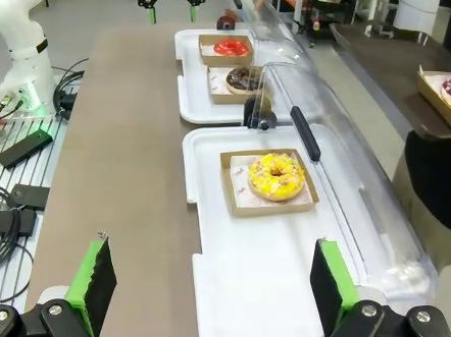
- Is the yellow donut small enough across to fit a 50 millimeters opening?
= No
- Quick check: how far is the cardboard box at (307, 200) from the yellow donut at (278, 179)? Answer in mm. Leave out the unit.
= 60
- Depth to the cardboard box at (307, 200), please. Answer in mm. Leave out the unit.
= 584
